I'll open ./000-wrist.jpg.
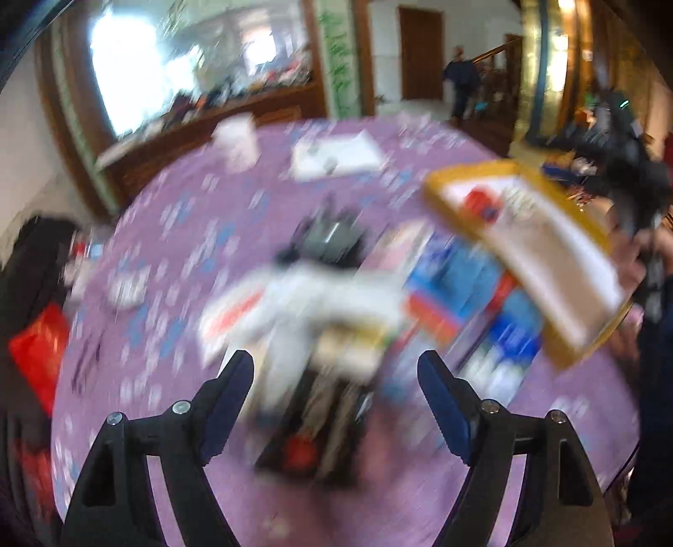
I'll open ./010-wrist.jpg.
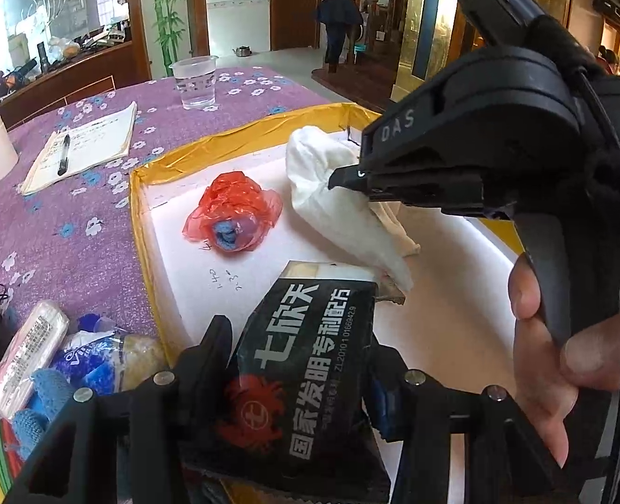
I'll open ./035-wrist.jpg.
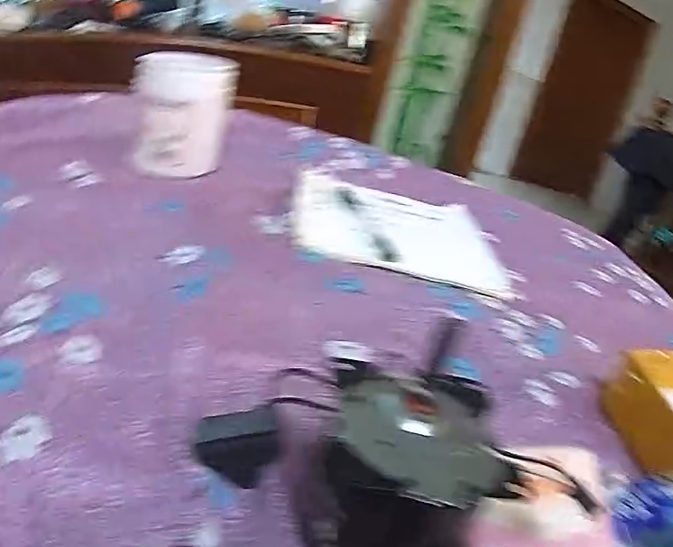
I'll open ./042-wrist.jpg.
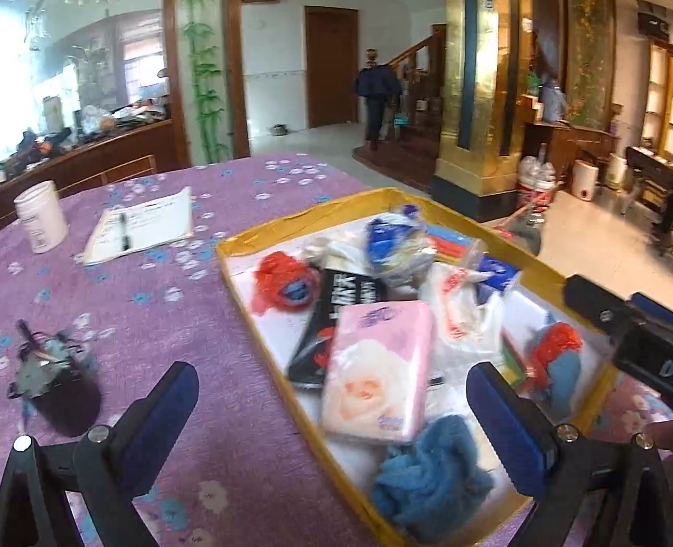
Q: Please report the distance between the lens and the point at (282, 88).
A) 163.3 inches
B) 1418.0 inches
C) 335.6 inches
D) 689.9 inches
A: A) 163.3 inches
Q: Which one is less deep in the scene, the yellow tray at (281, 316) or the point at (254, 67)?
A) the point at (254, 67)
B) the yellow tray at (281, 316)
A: B) the yellow tray at (281, 316)
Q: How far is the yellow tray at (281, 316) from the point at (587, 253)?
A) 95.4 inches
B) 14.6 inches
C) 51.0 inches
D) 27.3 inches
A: A) 95.4 inches
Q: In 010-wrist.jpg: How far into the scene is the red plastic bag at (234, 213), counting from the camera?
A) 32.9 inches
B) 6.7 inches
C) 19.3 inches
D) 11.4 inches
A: B) 6.7 inches
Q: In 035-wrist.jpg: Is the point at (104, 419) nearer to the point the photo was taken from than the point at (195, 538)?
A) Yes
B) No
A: B) No
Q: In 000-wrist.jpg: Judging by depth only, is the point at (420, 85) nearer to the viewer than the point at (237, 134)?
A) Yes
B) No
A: B) No
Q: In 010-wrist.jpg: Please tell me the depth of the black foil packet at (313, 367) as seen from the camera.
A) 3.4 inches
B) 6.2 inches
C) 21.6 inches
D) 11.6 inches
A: A) 3.4 inches
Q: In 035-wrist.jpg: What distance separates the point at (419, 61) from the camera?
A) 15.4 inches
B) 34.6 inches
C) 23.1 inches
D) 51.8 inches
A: D) 51.8 inches
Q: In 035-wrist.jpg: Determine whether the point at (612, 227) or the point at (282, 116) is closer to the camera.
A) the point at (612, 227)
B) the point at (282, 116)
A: B) the point at (282, 116)
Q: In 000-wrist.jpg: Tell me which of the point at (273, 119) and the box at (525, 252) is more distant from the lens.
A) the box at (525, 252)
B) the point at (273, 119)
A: B) the point at (273, 119)
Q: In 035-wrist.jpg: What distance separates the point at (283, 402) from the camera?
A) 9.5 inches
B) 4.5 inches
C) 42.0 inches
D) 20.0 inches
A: A) 9.5 inches
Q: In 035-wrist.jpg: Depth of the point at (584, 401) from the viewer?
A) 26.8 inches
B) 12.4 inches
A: B) 12.4 inches
